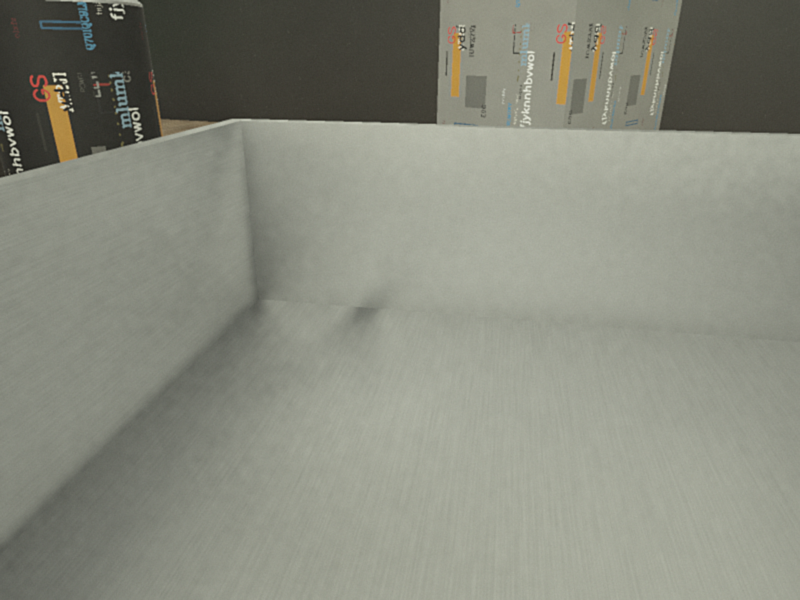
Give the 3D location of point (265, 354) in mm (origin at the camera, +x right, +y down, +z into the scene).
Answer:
(-47, 19, 202)

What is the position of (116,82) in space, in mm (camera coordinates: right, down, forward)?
(-114, -88, 232)

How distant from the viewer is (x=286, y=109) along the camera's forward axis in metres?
0.801

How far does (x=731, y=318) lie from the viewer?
0.701 ft

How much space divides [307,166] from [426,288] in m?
0.066

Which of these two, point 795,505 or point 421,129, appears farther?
point 421,129

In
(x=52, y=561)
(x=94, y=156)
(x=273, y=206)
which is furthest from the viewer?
(x=273, y=206)

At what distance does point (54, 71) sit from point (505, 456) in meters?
0.214

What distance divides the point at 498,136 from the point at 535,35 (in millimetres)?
57

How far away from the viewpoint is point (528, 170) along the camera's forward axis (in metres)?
0.206

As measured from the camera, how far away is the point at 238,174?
21.9cm

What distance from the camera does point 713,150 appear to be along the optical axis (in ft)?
0.632

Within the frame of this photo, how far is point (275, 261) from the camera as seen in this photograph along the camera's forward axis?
0.238 metres

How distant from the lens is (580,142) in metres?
0.199

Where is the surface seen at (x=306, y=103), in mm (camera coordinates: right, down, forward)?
(-128, -269, 788)

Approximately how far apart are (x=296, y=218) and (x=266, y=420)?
0.301 feet

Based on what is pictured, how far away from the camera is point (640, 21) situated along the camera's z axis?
0.839 ft

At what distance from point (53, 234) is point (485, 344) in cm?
13.9

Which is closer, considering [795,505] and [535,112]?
[795,505]

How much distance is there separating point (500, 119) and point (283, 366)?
14.2 centimetres

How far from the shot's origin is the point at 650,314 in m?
0.219

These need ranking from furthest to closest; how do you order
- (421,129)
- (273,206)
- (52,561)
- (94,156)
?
(273,206) → (421,129) → (94,156) → (52,561)

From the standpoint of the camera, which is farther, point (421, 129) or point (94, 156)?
point (421, 129)
